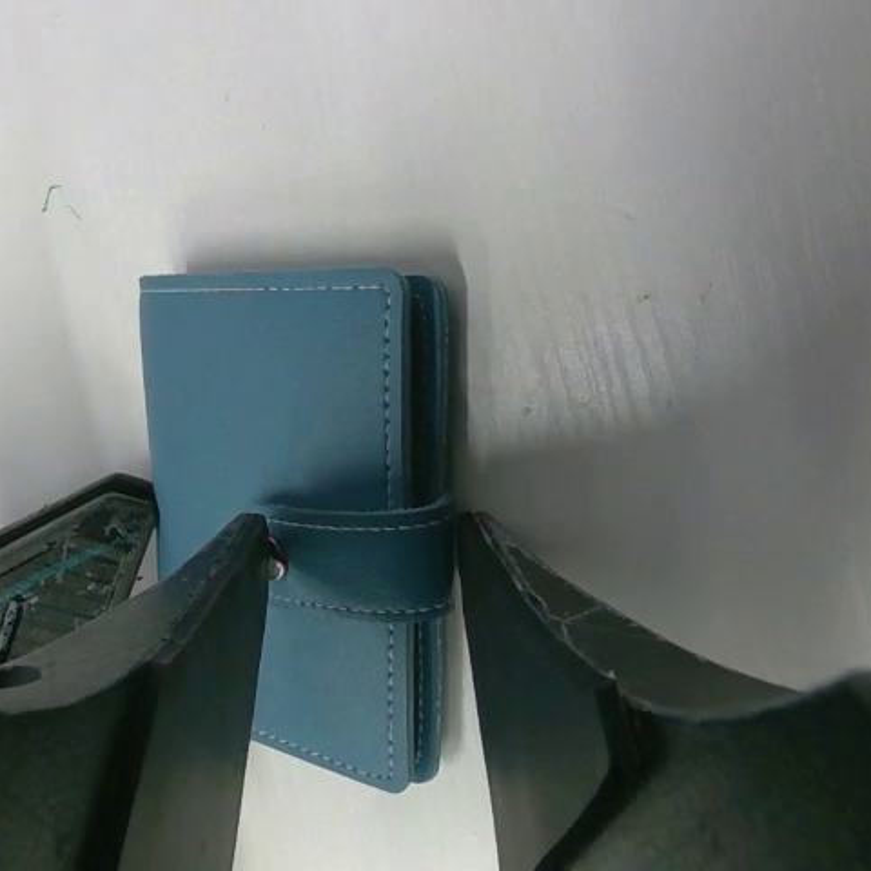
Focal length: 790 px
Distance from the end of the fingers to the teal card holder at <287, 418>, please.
Roughly 2.7 cm

